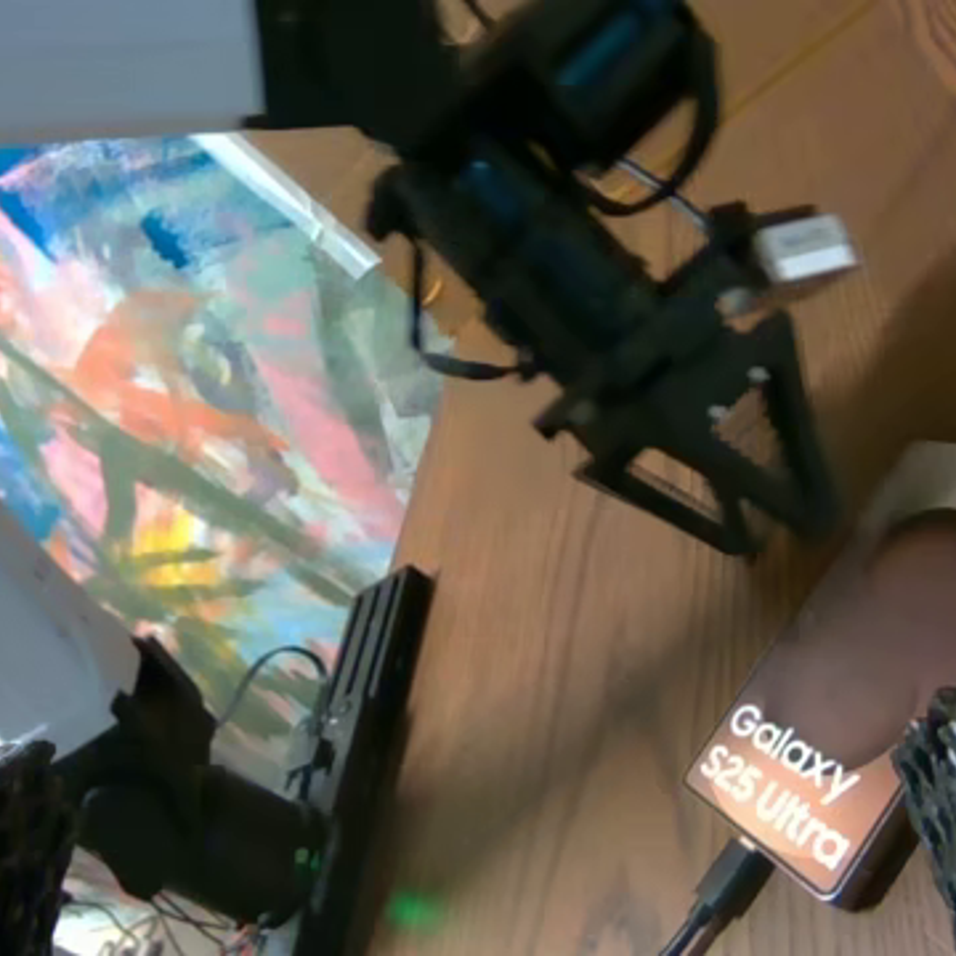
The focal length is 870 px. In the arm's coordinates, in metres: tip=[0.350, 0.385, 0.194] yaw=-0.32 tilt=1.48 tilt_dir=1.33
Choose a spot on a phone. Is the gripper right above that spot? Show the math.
Phone: at (912, 625)
Where the gripper would land: below the image
Error right in the image ≈ 0.035 m
Error up in the image ≈ 0.157 m
Image right, in the arm's axes = (cos(yaw), sin(yaw)) = (cos(-0.32), sin(-0.32)) = (0.949, -0.315)
Image up, in the arm's axes = (-sin(yaw), cos(yaw)) = (0.315, 0.949)
Move = error right · image right + error up · image up = 0.035 · (0.949, -0.315) + 0.157 · (0.315, 0.949) = (0.083, 0.138) m
Target = tip + move = (0.350, 0.385) + (0.083, 0.138) = (0.433, 0.523) m
Length of the move = √(0.083² + 0.138²) = 0.161 m
Lined up (within 0.02 m)? 0.161 ≥ 0.02, so no
